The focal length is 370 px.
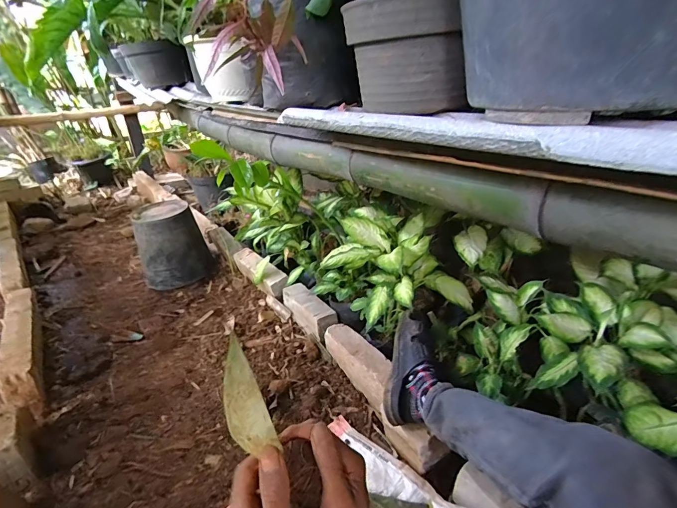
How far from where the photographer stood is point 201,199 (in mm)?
2611

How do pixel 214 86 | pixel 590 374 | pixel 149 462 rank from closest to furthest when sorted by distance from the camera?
pixel 590 374, pixel 149 462, pixel 214 86

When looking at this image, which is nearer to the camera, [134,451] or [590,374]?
[590,374]

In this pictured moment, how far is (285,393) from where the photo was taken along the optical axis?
1077 mm

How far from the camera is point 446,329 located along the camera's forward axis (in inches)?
39.64

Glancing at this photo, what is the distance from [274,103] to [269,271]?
0.793 meters

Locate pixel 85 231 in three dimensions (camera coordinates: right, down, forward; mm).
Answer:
(-1613, -141, 2333)

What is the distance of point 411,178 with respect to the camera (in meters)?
0.551

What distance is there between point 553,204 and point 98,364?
1448 mm

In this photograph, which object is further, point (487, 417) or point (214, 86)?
point (214, 86)

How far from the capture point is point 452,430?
648 millimetres

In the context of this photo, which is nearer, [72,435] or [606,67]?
[606,67]

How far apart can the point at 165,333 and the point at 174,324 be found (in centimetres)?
5.6

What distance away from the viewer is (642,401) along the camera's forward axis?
64.4 centimetres

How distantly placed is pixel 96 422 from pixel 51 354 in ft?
1.510

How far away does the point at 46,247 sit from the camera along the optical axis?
2.147m

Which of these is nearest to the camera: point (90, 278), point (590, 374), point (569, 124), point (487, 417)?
point (569, 124)

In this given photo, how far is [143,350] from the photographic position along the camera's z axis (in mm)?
1339

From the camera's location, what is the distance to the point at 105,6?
1047 millimetres

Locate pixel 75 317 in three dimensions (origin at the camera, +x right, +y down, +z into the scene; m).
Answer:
(-1.107, 0.266, 1.541)

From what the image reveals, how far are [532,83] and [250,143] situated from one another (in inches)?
32.95

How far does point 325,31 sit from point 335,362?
2.900ft

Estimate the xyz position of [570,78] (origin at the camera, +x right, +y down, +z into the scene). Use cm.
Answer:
(18.1, -13.7, 28.6)
